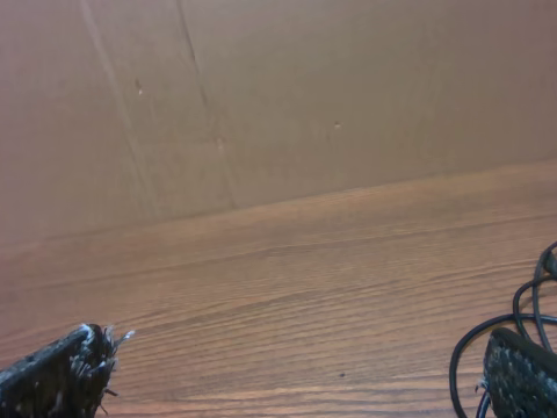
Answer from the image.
Q1. Would you say point (356, 180) or point (127, 338) is farther from the camera?
A1. Point (356, 180)

Q2. Tell me the distance from the viewpoint to point (323, 304).
A2. 38.6 centimeters

Q3. Depth estimate for point (542, 297), please.
A3. 32.1 centimeters

Q4. How far into the scene is point (228, 226), counting from the camera?
A4. 60.8 centimeters

